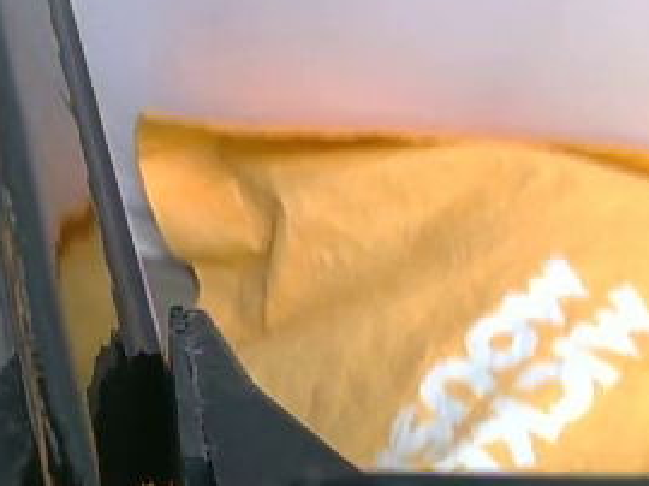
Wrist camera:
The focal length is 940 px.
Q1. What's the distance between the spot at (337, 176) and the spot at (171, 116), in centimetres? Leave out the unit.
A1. 9.2

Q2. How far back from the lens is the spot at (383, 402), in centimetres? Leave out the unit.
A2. 37.7

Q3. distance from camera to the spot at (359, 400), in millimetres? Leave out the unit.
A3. 385

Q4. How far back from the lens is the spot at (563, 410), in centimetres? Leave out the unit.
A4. 34.7

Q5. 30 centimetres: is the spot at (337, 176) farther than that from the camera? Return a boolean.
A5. True

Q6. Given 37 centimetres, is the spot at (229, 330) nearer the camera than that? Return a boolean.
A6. False

